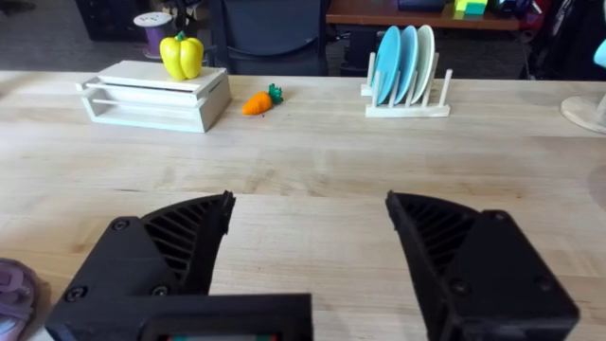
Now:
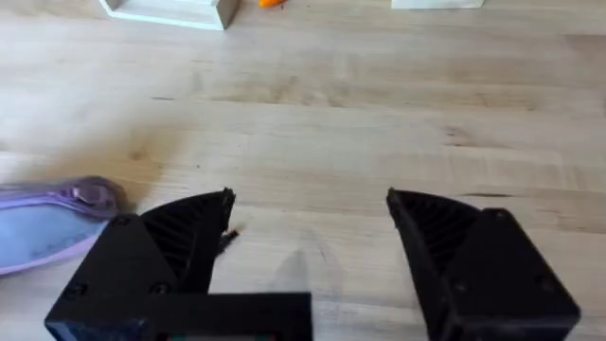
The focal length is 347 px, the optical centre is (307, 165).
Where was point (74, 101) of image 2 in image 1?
[27, 194]
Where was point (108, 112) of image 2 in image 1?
[63, 203]
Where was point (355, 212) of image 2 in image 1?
[344, 309]
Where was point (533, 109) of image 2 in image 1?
[522, 196]
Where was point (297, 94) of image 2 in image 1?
[275, 185]
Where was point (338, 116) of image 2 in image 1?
[319, 205]
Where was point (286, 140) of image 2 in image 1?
[261, 229]
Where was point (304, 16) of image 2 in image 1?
[283, 123]
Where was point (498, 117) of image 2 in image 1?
[488, 205]
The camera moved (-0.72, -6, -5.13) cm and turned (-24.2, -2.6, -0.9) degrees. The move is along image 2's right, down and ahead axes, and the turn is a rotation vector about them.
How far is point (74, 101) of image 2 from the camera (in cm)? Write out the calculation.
Same point in image 1: (27, 194)
Lens distortion: small
Without the rotation = (27, 194) rotated by (24.2, 2.6, 0.9) degrees = (38, 40)
Disparity in y = 40 - 101 = -61 px
Pixels from centre = 40 - 165 = -125 px
Depth = (focal length * move down - pixels from centre * move ahead) / disparity = (347 * (-6) - (-125) * (-5.13)) / (-61) = (-2082 - 641.25) / (-61) = -2723.25 / (-61) = 44.6 cm
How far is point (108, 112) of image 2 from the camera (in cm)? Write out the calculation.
Same point in image 1: (63, 203)
Lens distortion: small
Without the rotation = (63, 203) rotated by (24.2, 2.6, 0.9) degrees = (76, 50)
Disparity in y = 50 - 112 = -62 px
Pixels from centre = 50 - 165 = -115 px
Depth = (focal length * move down - pixels from centre * move ahead) / disparity = (347 * (-6) - (-115) * (-5.13)) / (-62) = (-2082 - 589.95) / (-62) = -2671.95 / (-62) = 43.1 cm
